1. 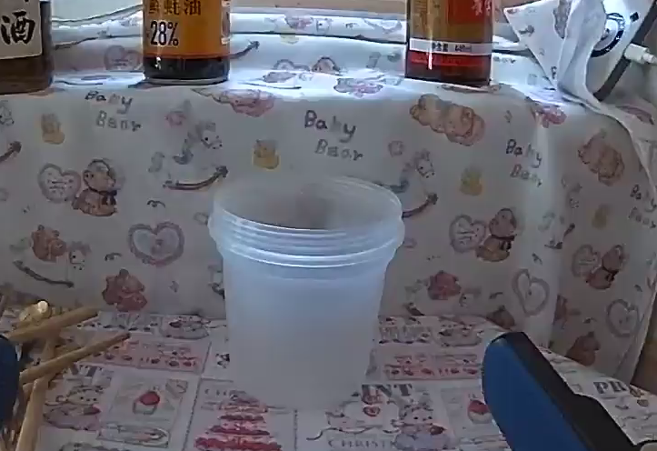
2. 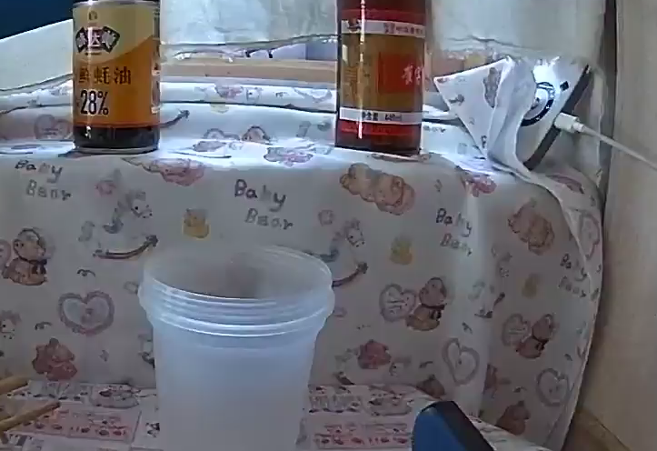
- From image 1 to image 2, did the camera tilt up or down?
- Up
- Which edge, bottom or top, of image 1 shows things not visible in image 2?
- Bottom
